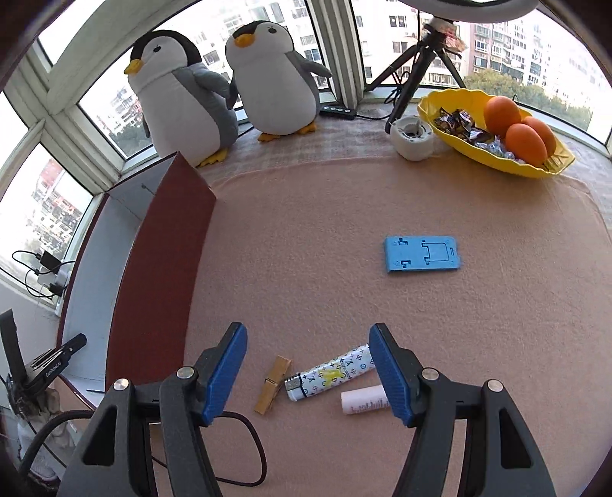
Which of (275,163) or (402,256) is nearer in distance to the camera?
(402,256)

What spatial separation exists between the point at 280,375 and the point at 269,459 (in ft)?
0.301

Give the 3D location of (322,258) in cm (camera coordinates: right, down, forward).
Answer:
(1.6, -0.7, 24.5)

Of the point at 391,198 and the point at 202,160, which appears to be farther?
the point at 202,160

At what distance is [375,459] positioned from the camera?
0.486 feet

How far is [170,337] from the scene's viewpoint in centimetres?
21.8

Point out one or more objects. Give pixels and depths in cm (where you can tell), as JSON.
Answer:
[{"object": "pink mat", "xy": [344, 229], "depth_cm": 25.3}, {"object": "patterned lighter", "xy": [331, 377], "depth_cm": 18.3}, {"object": "wooden clothespin", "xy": [272, 384], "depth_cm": 19.0}, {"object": "small white tube", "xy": [363, 400], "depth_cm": 16.1}, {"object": "blue phone stand", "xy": [421, 253], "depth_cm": 21.4}, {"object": "yellow dish", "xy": [493, 130]}]

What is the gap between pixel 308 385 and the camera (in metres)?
0.184

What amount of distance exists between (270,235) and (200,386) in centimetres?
22.0

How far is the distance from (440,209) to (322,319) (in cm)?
18.1

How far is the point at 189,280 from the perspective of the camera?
0.261m

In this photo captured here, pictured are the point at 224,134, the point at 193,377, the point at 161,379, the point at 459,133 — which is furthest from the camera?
the point at 224,134

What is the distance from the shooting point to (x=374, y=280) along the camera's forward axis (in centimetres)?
22.1

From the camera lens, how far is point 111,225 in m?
0.295

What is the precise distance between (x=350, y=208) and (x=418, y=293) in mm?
122

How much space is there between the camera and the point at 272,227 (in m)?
0.279

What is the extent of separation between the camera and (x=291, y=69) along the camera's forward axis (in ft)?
0.836

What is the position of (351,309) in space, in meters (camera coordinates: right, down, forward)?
(0.041, 0.041, 0.215)
